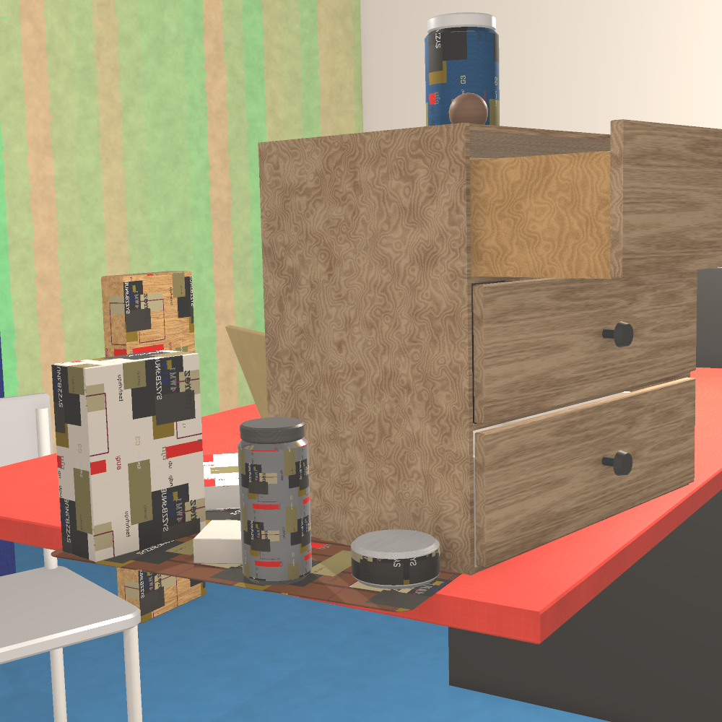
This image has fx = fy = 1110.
Input: what is distance of the box located at (128, 452) to the camera
Output: Estimated at 1151 mm.
Input: What's the camera's distance to the jar located at (461, 63)?
Output: Looks like 1178 mm.
Input: Need depth of the ball located at (468, 110) from the camera.
Output: About 1104 mm.
Input: What's farther from the viewpoint: the spot at pixel (269, 553) or the spot at pixel (549, 149)?
Output: The farther one is the spot at pixel (549, 149).
Input: Determine whether the spot at pixel (585, 498) is positioned at a distance of less than 2000 mm from the camera.
Output: Yes
Input: How much extra distance from the camera does the spot at pixel (134, 153) have compared with the spot at pixel (421, 460)?
Output: The spot at pixel (134, 153) is farther by 3671 mm.
Input: Depth reading at the spot at pixel (201, 266)?
Output: Roughly 5007 mm from the viewpoint.
Input: Guess how far the spot at pixel (667, 286) is from the lens.
Output: It's 1290 mm away.
